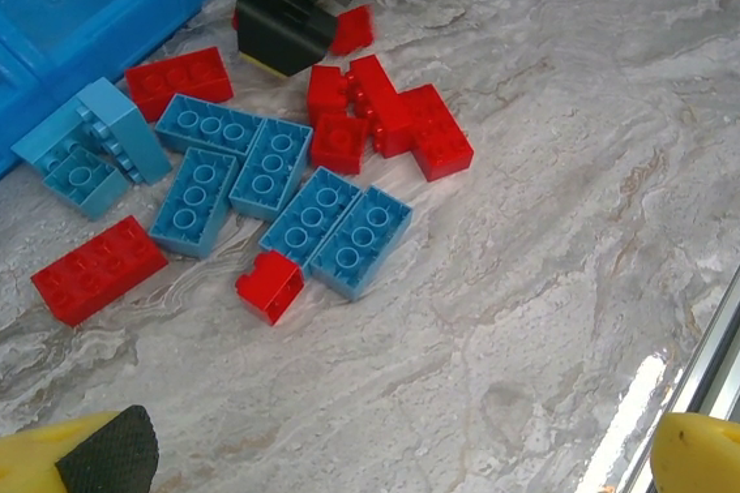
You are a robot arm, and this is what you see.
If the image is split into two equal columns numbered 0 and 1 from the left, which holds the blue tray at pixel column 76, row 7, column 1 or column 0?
column 0

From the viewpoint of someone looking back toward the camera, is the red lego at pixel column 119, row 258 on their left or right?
right

